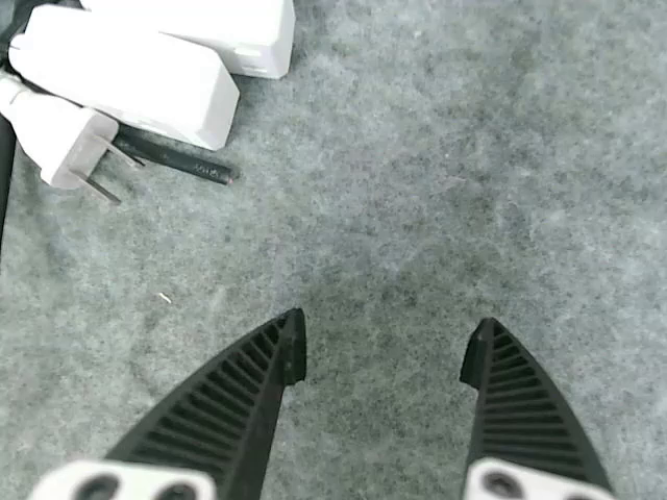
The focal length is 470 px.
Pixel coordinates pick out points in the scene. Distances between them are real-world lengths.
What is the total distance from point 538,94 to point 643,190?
0.043 meters

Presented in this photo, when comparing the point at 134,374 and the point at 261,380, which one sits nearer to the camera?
the point at 261,380

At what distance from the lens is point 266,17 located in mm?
120

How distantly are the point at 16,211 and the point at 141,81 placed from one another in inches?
2.41

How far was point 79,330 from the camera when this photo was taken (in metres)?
0.137

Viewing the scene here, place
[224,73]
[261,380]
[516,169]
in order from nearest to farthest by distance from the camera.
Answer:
[261,380] < [224,73] < [516,169]

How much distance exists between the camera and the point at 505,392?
0.306ft

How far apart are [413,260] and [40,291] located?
110 mm

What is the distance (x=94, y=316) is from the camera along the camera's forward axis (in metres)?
0.138

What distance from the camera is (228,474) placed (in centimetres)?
7.4

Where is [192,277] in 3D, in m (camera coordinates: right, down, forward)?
(-0.045, 0.008, 0.139)

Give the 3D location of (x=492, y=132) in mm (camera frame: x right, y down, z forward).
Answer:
(45, -36, 145)

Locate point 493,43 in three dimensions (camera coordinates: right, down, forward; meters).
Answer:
(0.047, -0.065, 0.148)

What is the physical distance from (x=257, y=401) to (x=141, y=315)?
0.064 m

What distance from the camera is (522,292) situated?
0.139 metres

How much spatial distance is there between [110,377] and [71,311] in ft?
0.074

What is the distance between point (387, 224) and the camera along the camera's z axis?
141 mm

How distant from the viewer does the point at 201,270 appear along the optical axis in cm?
13.9

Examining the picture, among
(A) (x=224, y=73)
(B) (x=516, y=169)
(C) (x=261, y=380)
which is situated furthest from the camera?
(B) (x=516, y=169)

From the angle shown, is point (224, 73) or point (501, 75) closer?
point (224, 73)

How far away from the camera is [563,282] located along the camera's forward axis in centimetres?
14.0

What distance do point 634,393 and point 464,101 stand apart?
0.100m

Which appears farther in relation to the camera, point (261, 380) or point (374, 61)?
point (374, 61)
